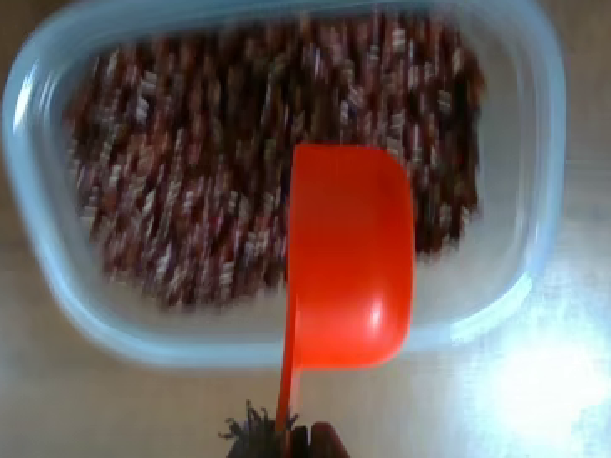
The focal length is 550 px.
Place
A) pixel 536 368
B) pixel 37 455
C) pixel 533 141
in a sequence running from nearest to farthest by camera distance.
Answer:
pixel 533 141, pixel 536 368, pixel 37 455

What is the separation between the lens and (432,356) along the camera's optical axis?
0.27 m

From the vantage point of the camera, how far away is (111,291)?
18.7 cm

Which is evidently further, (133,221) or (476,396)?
(476,396)

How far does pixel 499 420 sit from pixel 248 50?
0.22 meters

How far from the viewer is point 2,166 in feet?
0.79

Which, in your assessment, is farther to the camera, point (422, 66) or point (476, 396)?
point (476, 396)

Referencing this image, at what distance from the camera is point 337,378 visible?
0.27 meters

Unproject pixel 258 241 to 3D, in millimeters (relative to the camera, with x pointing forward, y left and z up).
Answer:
(188, 16, -4)

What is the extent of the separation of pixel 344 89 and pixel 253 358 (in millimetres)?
95

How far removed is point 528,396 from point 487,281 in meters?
0.13

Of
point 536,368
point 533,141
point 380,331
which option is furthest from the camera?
point 536,368

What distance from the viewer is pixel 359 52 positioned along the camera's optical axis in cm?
17.5

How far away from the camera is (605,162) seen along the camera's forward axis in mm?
229

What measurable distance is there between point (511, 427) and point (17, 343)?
0.26 metres

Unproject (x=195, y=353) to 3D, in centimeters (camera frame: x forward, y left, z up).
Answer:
(18.5, 3.8, -4.3)

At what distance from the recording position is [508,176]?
0.569 ft

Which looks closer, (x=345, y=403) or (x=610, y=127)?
(x=610, y=127)

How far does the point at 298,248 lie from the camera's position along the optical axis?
0.12m

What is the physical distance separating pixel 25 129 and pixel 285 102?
7.8 centimetres

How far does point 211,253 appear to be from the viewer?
188 millimetres

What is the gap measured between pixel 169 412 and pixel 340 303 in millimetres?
206

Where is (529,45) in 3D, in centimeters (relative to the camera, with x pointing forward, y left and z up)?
(14.7, -6.0, 4.9)
